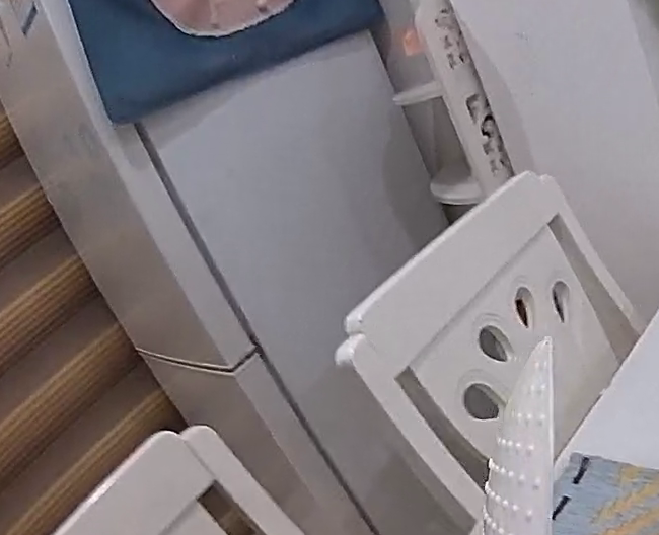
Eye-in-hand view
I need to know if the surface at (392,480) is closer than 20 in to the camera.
no
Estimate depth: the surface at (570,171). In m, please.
about 0.794 m
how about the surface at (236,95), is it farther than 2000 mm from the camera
no
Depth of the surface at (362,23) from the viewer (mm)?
about 1086 mm
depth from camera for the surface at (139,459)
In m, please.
about 0.478 m
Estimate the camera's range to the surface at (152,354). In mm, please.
about 1294 mm
